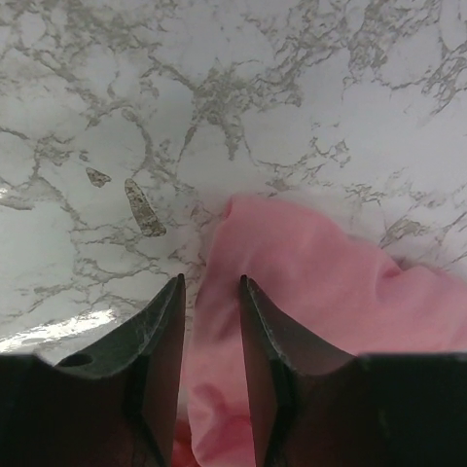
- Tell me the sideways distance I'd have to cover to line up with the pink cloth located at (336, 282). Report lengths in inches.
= 2.1 right
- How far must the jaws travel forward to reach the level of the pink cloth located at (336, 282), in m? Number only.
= 0.007
